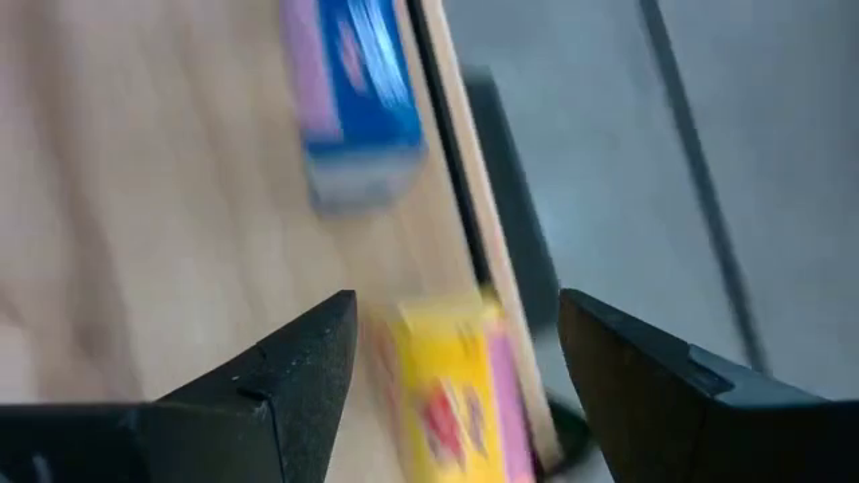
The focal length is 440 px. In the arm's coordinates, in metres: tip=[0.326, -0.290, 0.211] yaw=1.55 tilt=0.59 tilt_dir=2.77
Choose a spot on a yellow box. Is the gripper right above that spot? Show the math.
Yellow box: pixel (452, 389)
Where the gripper would land: (437, 315)
Gap right in the image: about 0.005 m
Gap up in the image: about -0.023 m
Image right, in the arm's axes = (cos(yaw), sin(yaw)) = (cos(1.55), sin(1.55)) = (0.021, 1.000)
Image up, in the arm's axes = (-sin(yaw), cos(yaw)) = (-1.000, 0.021)
Move = gap right * image right + gap up * image up = 0.005 * (0.021, 1.000) + (-0.023) * (-1.000, 0.021) = (0.023, 0.005) m
New position = tip + move = (0.326, -0.290) + (0.023, 0.005) = (0.349, -0.285) m
Distance to move = sqrt(0.023^2 + 0.005^2) = 0.024 m
Lined up (within 0.02 m)? 0.024 >= 0.02, so no
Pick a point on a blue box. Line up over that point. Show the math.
Blue box: pixel (352, 98)
Where the gripper would land: (437, 315)
Gap right in the image: about -0.030 m
Gap up in the image: about 0.071 m
Image right, in the arm's axes = (cos(yaw), sin(yaw)) = (cos(1.55), sin(1.55)) = (0.021, 1.000)
Image up, in the arm's axes = (-sin(yaw), cos(yaw)) = (-1.000, 0.021)
Move = gap right * image right + gap up * image up = -0.030 * (0.021, 1.000) + 0.071 * (-1.000, 0.021) = (-0.072, -0.029) m
New position = tip + move = (0.326, -0.290) + (-0.072, -0.029) = (0.254, -0.319) m
Distance to move = sqrt((-0.072)^2 + (-0.029)^2) = 0.078 m
Lined up before moving (within 0.02 m)? 0.078 >= 0.02, so no
